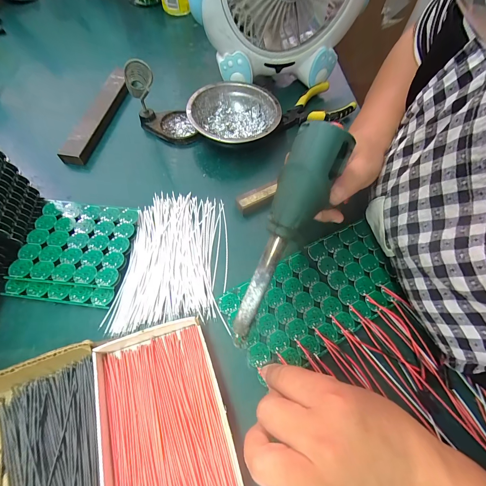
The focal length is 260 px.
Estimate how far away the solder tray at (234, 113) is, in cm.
36.4
